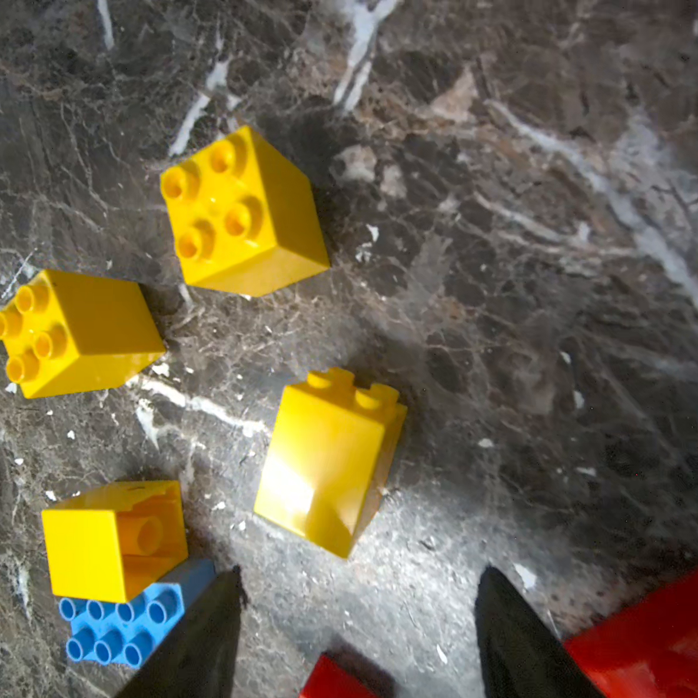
(1) Along the approach axis, how far is the blue brick at x=119, y=634 ahead of the jaws? Reply in plain English.
Solution: About 1.4 in, forward only.
(2) Report the distance the yellow lego brick at x=236, y=195 lies ahead of the fingertips along the gripper's heading. Reply in plain English.
Solution: About 2.1 in, forward only.
(3) how to center the jaws on the yellow lego brick at x=236, y=195? left or right, up or down, how much
Reply in plain English.
Solution: 1.3 in to the left and 3.1 in up.
